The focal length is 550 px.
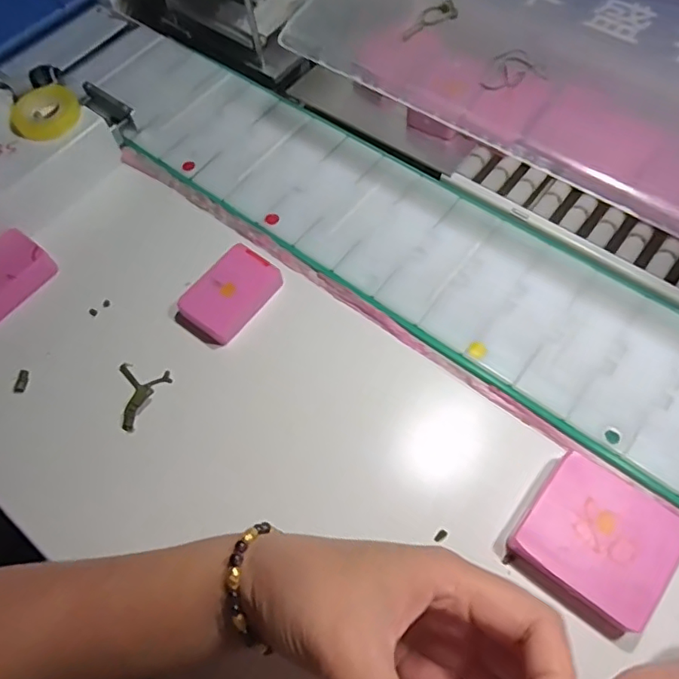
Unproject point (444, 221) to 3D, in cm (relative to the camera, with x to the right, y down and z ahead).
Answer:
(8.0, -8.9, 42.3)

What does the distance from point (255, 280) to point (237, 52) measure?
27.3 cm

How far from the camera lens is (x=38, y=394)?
416 millimetres

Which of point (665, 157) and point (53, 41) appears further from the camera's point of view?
point (53, 41)

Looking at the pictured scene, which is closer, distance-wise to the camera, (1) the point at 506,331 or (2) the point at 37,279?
(1) the point at 506,331

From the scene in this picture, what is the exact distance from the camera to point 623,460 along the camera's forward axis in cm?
33.5

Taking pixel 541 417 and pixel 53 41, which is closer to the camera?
pixel 541 417

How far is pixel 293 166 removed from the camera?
0.458 m

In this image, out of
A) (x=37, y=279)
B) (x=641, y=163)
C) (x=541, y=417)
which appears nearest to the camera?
(x=541, y=417)

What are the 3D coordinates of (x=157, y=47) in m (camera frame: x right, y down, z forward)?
(-0.176, -0.281, 0.544)

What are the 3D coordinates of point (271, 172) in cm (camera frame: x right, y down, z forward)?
(-5.5, -13.6, 45.7)

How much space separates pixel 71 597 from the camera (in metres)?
0.254

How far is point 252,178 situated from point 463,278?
0.636ft

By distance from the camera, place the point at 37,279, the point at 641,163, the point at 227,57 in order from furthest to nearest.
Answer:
the point at 227,57 > the point at 37,279 > the point at 641,163

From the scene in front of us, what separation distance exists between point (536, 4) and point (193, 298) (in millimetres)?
314

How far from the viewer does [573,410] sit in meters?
0.347

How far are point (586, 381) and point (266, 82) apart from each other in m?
0.402

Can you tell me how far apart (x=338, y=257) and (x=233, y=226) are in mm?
94

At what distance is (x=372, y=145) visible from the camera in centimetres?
47.4

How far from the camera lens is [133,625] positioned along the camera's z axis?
0.250m

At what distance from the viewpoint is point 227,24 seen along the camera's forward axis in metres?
0.526

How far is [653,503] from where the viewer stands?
0.308 metres

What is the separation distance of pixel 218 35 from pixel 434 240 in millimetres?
324
